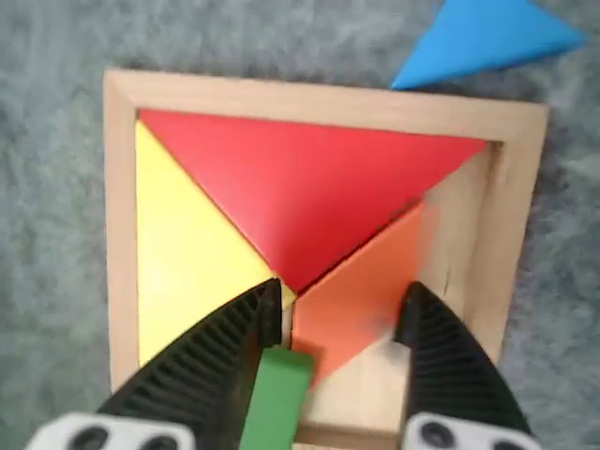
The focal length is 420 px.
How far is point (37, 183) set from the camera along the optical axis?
0.438 feet

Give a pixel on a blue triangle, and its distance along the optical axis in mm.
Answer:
(487, 38), 107 mm

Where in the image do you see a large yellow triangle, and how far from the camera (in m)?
[187,252], 0.126 m

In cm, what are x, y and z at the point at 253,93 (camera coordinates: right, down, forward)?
(-1.5, -3.6, 11.4)

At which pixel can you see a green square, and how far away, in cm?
(277, 393), 12.5 cm

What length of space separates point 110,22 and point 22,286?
0.297 ft

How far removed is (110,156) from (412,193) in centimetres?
8.6

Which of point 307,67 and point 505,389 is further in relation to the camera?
point 307,67

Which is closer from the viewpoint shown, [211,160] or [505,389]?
[505,389]

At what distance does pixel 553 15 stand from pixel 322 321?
104mm

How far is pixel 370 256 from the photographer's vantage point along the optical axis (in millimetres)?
121

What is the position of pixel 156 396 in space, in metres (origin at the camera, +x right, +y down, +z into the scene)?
(-0.030, 0.033, 0.082)

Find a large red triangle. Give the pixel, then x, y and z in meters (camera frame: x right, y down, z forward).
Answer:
(301, 187), at (-0.002, -0.011, 0.118)

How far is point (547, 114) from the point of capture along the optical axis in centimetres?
11.6

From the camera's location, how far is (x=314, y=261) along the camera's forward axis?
12.3 cm

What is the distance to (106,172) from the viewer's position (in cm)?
12.3

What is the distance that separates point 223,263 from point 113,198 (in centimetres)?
3.7

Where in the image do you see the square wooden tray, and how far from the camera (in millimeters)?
(116, 234), 127 millimeters

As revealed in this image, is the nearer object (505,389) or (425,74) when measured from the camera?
(505,389)

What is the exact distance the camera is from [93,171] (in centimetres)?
13.1

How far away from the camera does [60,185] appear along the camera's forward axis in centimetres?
13.3

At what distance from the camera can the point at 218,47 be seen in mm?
120
